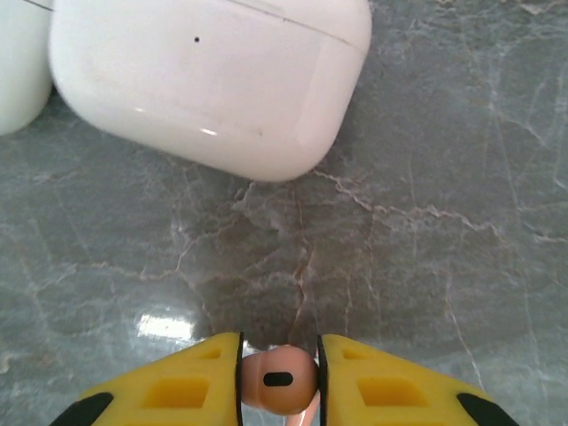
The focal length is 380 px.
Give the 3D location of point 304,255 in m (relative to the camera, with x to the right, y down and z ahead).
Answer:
(0.005, 0.011, 0.096)

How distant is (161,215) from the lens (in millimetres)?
94

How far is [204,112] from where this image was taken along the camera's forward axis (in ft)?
0.23

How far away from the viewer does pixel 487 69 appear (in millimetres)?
85

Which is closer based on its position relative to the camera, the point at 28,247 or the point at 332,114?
the point at 332,114

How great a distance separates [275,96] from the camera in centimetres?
6.8

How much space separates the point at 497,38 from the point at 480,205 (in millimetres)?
38

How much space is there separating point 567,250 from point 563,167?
22 mm

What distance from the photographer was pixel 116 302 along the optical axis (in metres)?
0.10

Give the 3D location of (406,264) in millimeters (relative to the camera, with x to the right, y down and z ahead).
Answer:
(32, 13, 96)

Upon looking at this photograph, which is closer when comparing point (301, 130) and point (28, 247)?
point (301, 130)

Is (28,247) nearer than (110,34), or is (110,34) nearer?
(110,34)

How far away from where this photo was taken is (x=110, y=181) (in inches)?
3.64

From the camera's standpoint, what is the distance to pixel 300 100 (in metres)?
0.07

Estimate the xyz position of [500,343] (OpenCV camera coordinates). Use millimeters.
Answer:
(59, 35, 101)

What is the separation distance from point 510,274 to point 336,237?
4.6 centimetres

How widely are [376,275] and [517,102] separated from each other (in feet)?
0.17

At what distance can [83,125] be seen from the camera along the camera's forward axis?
8.9 cm

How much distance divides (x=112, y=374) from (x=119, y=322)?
0.02 meters

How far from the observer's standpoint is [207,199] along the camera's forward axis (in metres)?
0.09

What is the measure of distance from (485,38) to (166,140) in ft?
0.24
